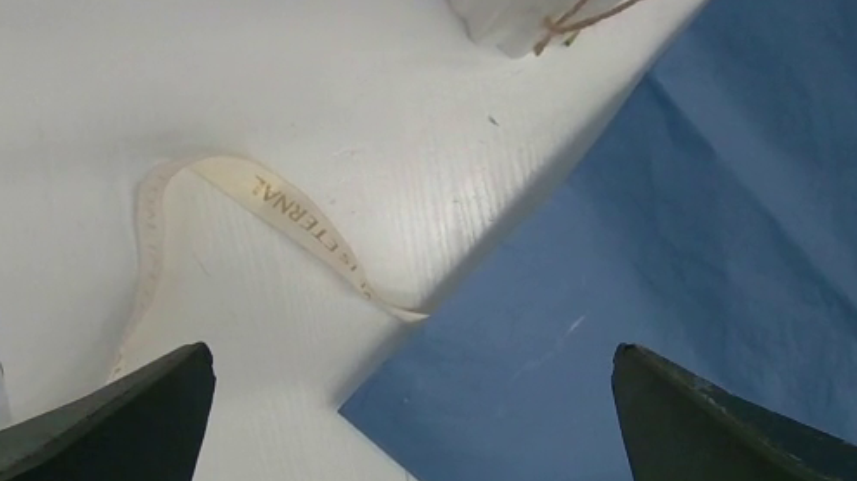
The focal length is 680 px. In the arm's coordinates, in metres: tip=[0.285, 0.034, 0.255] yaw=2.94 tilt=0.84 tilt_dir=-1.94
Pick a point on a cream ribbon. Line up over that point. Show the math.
Cream ribbon: at (258, 189)
Spot straight below the gripper: (342, 289)
Offset right in the image ≈ -0.045 m
Offset up in the image ≈ 0.056 m
Image right, in the arm's axes = (cos(yaw), sin(yaw)) = (cos(2.94), sin(2.94)) = (-0.980, 0.200)
Image up, in the arm's axes = (-sin(yaw), cos(yaw)) = (-0.200, -0.980)
Move = offset right · image right + offset up · image up = -0.045 · (-0.980, 0.200) + 0.056 · (-0.200, -0.980) = (0.033, -0.064) m
Target = tip + move = (0.285, 0.034) + (0.033, -0.064) = (0.318, -0.030) m
Length of the move = √(0.033² + (-0.064)²) = 0.072 m
Lined up already (within 0.02 m)? 0.072 ≥ 0.02, so no
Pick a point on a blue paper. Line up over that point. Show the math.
Blue paper: at (762, 224)
Spot straight below the gripper: (342, 289)
Offset right in the image ≈ 0.259 m
Offset up in the image ≈ 0.037 m
Image right, in the arm's axes = (cos(yaw), sin(yaw)) = (cos(2.94), sin(2.94)) = (-0.980, 0.200)
Image up, in the arm's axes = (-sin(yaw), cos(yaw)) = (-0.200, -0.980)
Move = offset right · image right + offset up · image up = 0.259 · (-0.980, 0.200) + 0.037 · (-0.200, -0.980) = (-0.261, 0.016) m
Target = tip + move = (0.285, 0.034) + (-0.261, 0.016) = (0.024, 0.050) m
Length of the move = √((-0.261)² + 0.016²) = 0.261 m
Lined up already (within 0.02 m)? 0.261 ≥ 0.02, so no
